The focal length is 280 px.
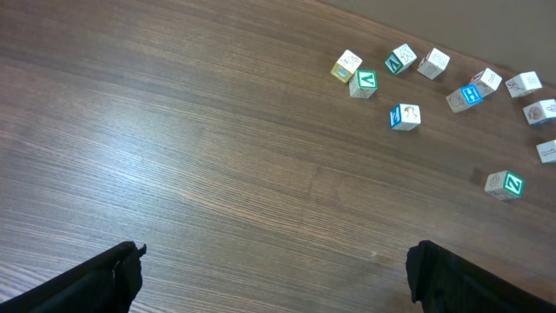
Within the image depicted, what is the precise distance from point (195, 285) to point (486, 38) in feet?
1.894

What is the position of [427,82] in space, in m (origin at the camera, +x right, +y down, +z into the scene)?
(0.251, -0.127, 0.470)

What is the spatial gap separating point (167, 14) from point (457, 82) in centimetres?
49.1

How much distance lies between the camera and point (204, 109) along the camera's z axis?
39.8cm

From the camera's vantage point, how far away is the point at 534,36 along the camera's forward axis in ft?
1.425

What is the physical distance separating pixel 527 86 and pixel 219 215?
533mm

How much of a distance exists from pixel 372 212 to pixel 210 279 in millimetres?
229

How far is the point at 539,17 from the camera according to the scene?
40.7 cm

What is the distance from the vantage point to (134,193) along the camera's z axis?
13.84 inches

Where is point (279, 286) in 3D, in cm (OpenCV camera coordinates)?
(0.1, 15.8, 34.5)

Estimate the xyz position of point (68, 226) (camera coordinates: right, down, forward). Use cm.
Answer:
(-24.9, 8.1, 33.0)

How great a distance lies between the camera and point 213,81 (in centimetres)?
41.3

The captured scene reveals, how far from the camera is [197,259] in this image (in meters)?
0.341

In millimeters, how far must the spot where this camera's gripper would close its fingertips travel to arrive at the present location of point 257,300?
280

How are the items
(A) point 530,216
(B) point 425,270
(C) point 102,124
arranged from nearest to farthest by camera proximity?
(B) point 425,270
(C) point 102,124
(A) point 530,216

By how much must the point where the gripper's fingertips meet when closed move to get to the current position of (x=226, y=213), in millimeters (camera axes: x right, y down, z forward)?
(-66, 37, 266)

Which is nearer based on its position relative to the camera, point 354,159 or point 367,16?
point 354,159

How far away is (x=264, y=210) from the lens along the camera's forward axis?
36.9 centimetres

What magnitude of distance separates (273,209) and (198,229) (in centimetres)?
9.7

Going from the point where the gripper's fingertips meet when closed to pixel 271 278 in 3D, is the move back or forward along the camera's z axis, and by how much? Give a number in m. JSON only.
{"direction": "forward", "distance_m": 0.252}

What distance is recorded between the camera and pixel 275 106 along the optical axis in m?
0.415

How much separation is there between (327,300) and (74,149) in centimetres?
37.2

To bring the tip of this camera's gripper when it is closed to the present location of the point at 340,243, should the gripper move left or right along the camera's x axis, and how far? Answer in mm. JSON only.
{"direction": "right", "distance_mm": 84}

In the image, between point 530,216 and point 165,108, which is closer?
point 165,108

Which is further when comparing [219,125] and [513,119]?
[513,119]

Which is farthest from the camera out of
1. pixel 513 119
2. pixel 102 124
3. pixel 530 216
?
pixel 513 119

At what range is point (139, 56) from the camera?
1.335 feet
